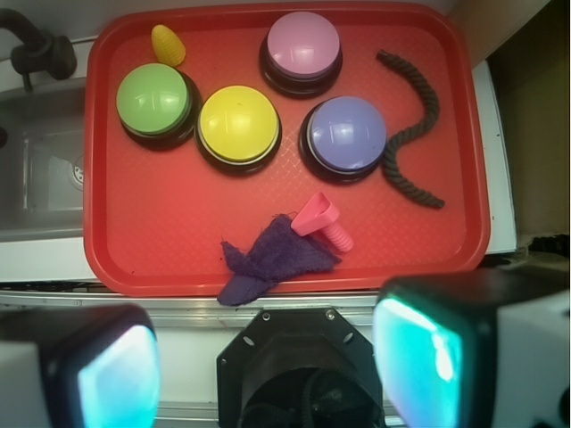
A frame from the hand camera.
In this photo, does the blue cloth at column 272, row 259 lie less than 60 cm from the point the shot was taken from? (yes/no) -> Yes.
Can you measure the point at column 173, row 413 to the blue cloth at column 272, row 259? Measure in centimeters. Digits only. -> 18.4
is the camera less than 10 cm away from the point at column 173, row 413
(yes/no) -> No.
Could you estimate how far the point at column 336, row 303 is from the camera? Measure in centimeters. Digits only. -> 28.5
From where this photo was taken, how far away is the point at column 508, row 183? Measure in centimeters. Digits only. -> 31.6
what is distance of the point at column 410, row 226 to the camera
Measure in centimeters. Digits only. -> 30.2
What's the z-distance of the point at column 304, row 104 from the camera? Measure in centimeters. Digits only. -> 30.7
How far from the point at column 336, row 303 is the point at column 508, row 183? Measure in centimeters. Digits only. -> 24.2
